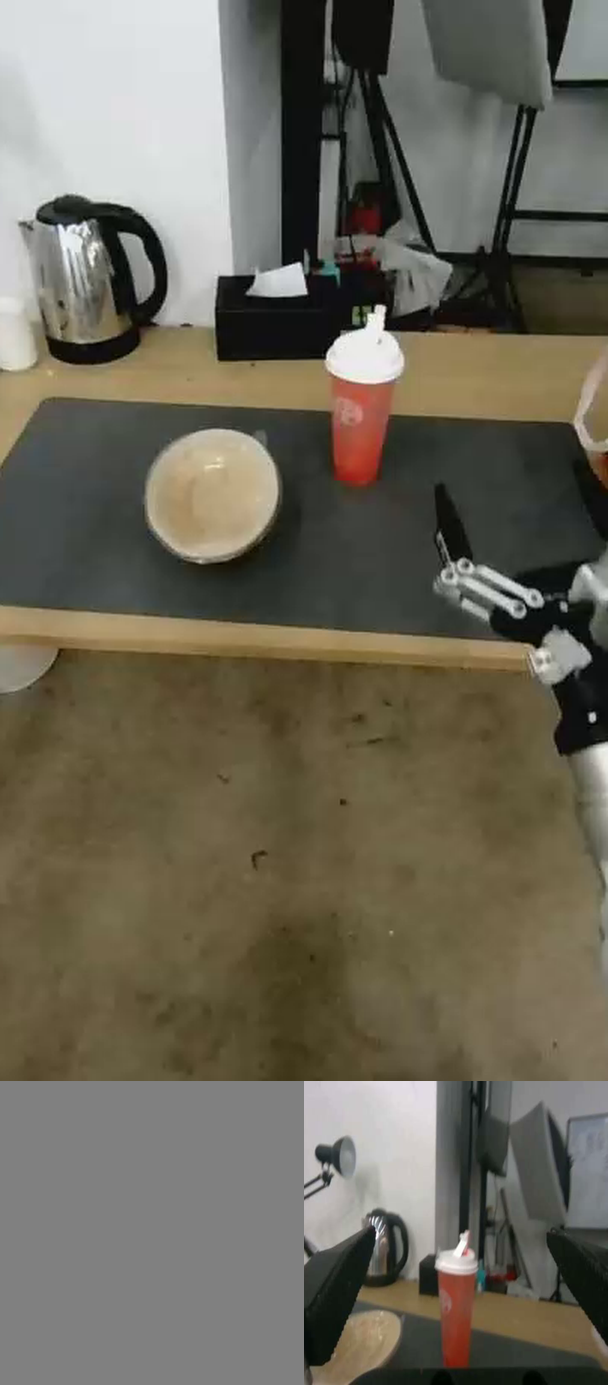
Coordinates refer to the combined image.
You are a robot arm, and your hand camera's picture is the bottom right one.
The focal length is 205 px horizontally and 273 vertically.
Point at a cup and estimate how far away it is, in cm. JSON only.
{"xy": [456, 1308], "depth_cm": 40.3}
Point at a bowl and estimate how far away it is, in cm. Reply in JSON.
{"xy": [367, 1343], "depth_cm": 45.9}
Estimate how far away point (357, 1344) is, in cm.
44.8
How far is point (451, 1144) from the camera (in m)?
0.962
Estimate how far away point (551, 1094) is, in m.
2.586
